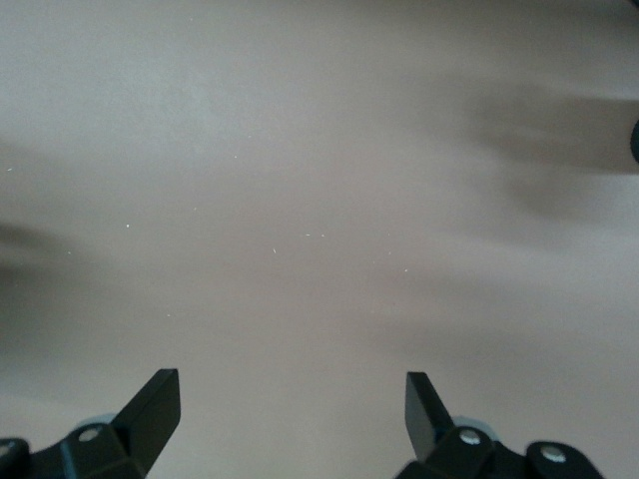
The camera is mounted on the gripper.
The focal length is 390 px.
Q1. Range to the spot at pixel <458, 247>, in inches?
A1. roughly 21.8 inches

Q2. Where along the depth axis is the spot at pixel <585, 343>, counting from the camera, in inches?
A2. roughly 22.4 inches

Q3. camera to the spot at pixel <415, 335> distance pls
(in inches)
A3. roughly 22.8 inches

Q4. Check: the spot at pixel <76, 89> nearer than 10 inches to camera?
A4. no

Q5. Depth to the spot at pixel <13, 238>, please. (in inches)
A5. roughly 22.8 inches

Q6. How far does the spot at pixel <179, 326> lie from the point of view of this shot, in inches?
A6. roughly 23.3 inches

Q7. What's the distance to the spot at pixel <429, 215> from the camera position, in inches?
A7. roughly 21.5 inches

